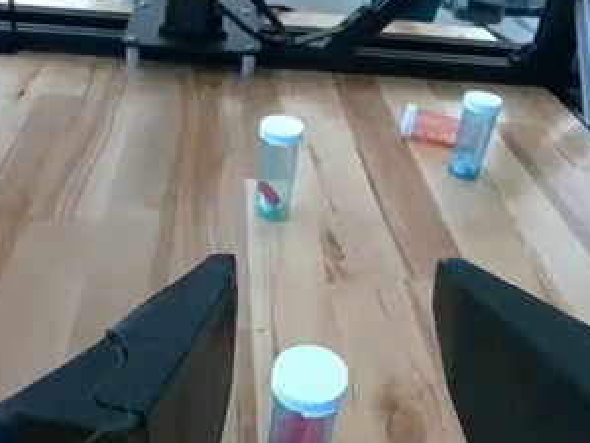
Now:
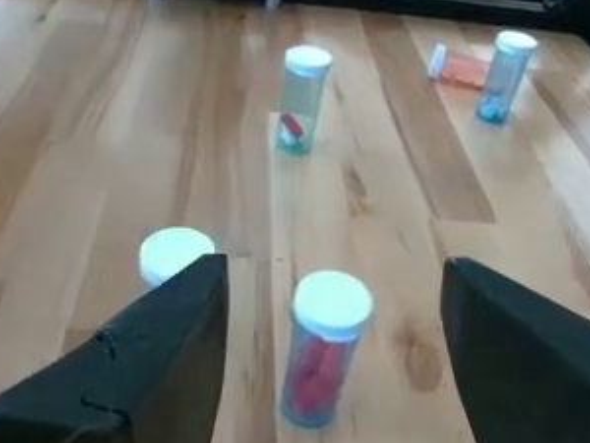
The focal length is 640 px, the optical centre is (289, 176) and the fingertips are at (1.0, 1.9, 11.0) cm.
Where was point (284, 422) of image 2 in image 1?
out of view
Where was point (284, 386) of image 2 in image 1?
out of view
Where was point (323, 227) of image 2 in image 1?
[302, 295]
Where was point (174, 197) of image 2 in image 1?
[154, 271]
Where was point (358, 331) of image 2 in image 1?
[337, 405]
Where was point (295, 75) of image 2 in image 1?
[270, 145]
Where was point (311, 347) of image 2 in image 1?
[291, 424]
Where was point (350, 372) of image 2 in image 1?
out of view
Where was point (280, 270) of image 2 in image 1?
[261, 340]
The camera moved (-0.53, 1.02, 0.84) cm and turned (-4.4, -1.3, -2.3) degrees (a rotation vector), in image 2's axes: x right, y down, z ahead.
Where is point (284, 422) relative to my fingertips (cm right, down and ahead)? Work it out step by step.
In image 1: out of view, so can't triangulate
Depth by eye ≈ 24.6 cm
Right of the camera = (x - centre x) * depth / focal length = (284 - 289) * 24.6 / 640 = -0.2 cm
Down from the camera = (y - centre y) * depth / focal length = (422 - 176) * 24.6 / 640 = 9.5 cm
From the fingertips = (right, down, depth) - fingertips = (-0.2, 9.5, 24.6) - (1.0, 1.9, 11.0) = (-1.2, 7.6, 13.6) cm
Would closing now pinch that exact spot? no
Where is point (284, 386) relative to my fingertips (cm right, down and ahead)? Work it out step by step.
In image 1: out of view, so can't triangulate
Depth by eye ≈ 24.9 cm
Right of the camera = (x - centre x) * depth / focal length = (284 - 289) * 24.9 / 640 = -0.2 cm
Down from the camera = (y - centre y) * depth / focal length = (386 - 176) * 24.9 / 640 = 8.2 cm
From the fingertips = (right, down, depth) - fingertips = (-0.2, 8.2, 24.9) - (1.0, 1.9, 11.0) = (-1.2, 6.3, 13.9) cm
Would closing now pinch that exact spot? no
